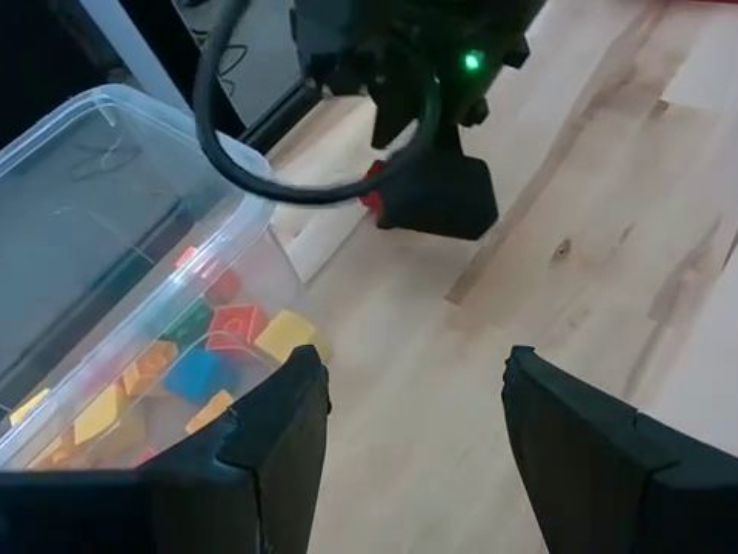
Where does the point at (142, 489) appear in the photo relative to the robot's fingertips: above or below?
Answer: The point at (142, 489) appears below the robot's fingertips in the photo.
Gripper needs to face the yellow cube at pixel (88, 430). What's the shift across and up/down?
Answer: 135 mm left and 80 mm down, then it's aligned.
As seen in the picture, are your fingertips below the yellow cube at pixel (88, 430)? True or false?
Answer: False.
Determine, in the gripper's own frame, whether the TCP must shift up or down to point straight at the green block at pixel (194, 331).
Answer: For pointing at the green block at pixel (194, 331), the required vertical shift in the gripper's frame is down.
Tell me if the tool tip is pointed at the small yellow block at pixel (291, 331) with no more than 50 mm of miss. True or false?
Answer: false
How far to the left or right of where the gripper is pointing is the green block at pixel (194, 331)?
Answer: For the green block at pixel (194, 331): 97 mm left.
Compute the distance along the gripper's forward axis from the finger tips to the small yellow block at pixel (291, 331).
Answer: The small yellow block at pixel (291, 331): 182 mm.
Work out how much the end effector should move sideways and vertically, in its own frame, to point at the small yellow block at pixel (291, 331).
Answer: To center the small yellow block at pixel (291, 331) on the tool axis, the gripper moves 61 mm left and 79 mm down.
